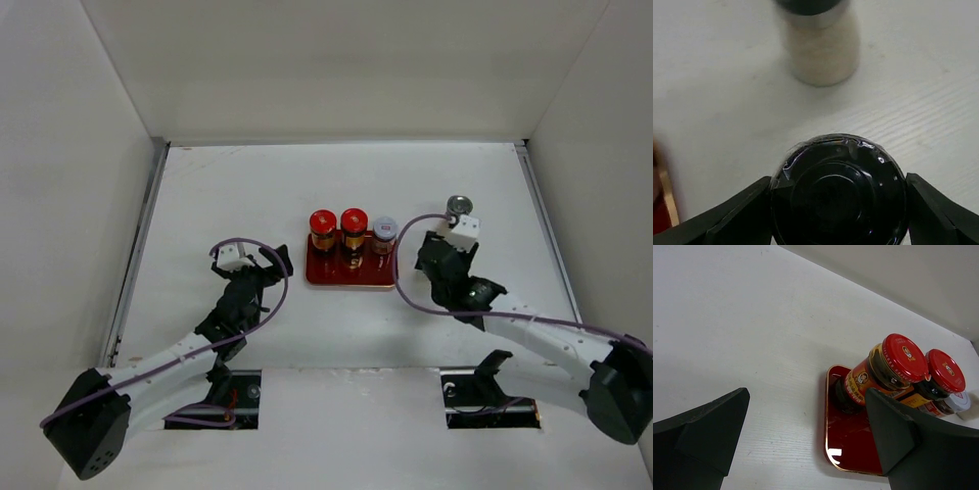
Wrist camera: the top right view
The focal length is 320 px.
I want to know how far the dark-topped bottle at pixel [838, 205] is from the camera. Measure in millimetres. -> 118 mm
What depth would a depth sensor at the camera report for the point at [718, 39], in millimetres? -> 302 mm
What is the true 3D distance from the dark-topped bottle at pixel [838, 205] to the point at [718, 39], in millimetres? -> 231 mm
I'd like to know how much farther the point at [705, 30] is than the point at [970, 172] from where the camera is. Measure in millimetres. -> 67 mm
The point at [978, 209] — depth, in millimetres? -> 230 mm
